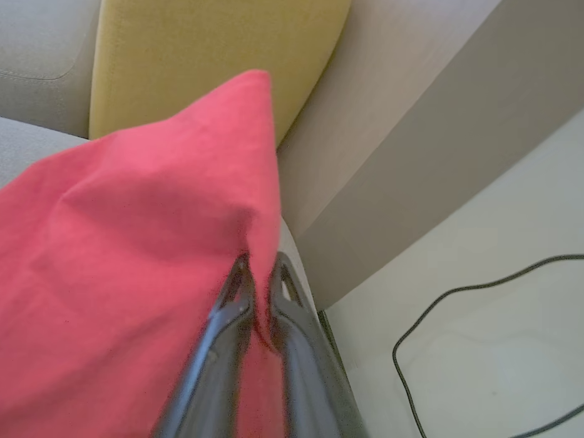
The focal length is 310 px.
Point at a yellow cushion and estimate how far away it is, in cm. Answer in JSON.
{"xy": [208, 43], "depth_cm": 38.6}
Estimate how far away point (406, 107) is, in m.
0.33
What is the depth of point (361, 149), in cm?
38.5
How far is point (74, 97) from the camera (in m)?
0.49
